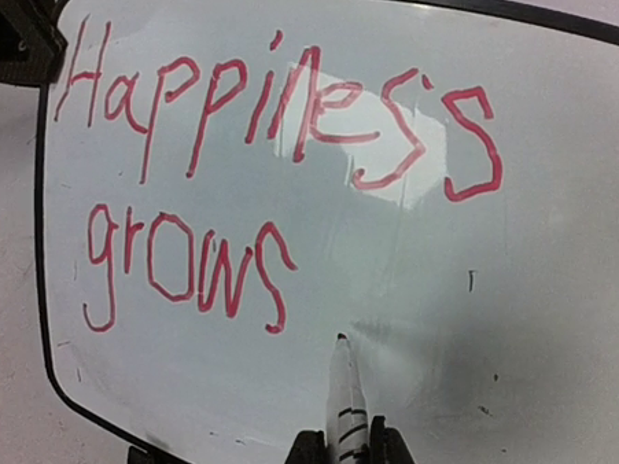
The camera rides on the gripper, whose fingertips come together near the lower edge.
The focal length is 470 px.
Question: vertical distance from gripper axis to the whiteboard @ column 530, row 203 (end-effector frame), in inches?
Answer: 1.2 up

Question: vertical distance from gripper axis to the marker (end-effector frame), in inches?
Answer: 0.2 up

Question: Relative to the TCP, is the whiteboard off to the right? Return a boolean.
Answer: true

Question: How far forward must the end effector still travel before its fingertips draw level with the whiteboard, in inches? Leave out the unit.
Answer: 2.3

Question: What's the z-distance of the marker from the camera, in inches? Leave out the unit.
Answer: 3.8

